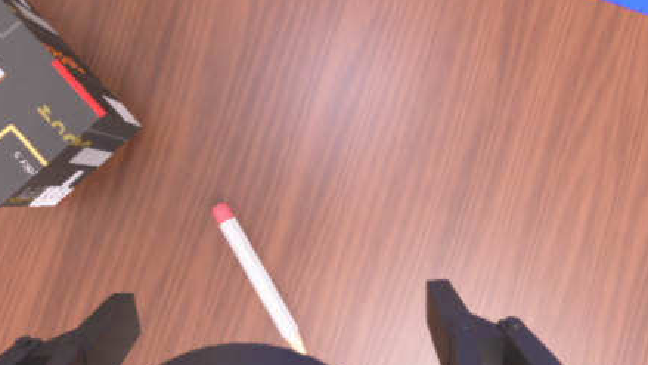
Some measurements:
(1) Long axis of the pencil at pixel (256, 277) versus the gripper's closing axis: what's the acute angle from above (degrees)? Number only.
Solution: 62
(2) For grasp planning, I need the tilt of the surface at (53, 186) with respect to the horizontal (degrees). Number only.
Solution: 90
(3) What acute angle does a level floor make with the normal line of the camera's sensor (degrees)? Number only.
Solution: 88
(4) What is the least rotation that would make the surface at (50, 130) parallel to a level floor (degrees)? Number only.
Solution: 0
